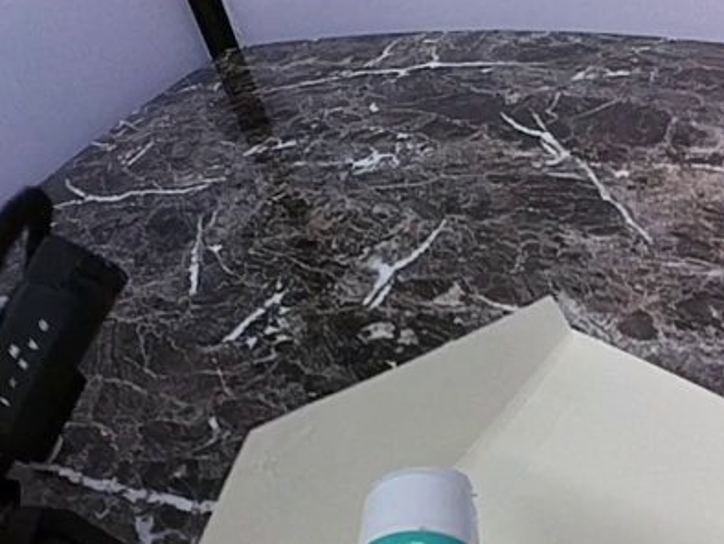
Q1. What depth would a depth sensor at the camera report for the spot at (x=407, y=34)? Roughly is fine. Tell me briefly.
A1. The depth at the spot at (x=407, y=34) is 60 cm.

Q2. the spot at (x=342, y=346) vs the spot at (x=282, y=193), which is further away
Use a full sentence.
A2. Seen from the camera, of the spot at (x=342, y=346) and the spot at (x=282, y=193) the further one is the spot at (x=282, y=193).

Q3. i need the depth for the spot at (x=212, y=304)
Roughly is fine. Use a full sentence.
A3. From where the picture was taken, the spot at (x=212, y=304) is about 33 cm away.

